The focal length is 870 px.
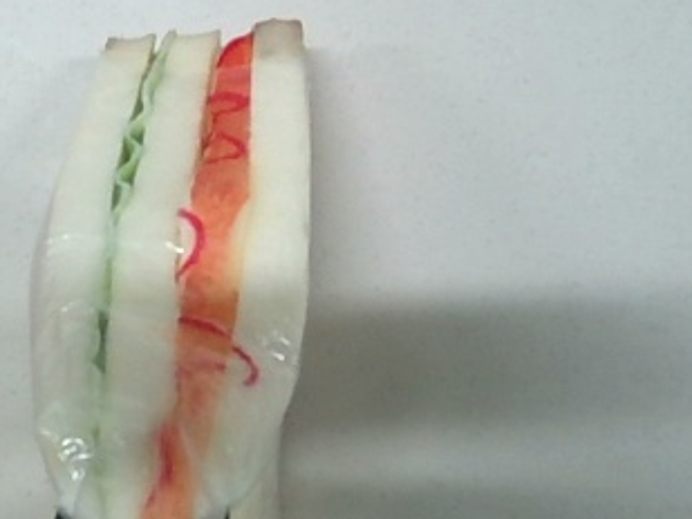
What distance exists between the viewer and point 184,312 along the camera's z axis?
0.132 metres

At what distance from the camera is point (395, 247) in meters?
0.221

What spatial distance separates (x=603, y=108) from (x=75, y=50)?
0.131 m

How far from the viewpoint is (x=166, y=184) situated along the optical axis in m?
0.141

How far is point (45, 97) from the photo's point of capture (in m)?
0.208

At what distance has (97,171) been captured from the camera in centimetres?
14.2

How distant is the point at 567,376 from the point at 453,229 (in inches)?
1.86

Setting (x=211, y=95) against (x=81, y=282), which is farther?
(x=211, y=95)

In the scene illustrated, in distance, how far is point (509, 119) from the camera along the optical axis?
0.723 feet

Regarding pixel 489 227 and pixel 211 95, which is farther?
pixel 489 227

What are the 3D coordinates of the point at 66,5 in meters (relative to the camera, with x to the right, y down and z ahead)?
(-0.069, -0.063, 0.206)

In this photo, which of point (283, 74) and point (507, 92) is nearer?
point (283, 74)

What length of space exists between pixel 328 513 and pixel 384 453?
0.021 meters

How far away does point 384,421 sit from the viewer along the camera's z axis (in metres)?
0.225

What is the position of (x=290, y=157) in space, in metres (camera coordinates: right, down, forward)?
(-0.010, -0.017, 0.148)

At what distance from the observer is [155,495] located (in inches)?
5.00

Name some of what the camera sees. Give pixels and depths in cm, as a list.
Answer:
- tray (612,32): 22.1 cm
- sandwich (178,309): 13.2 cm

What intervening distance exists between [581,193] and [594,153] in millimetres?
10
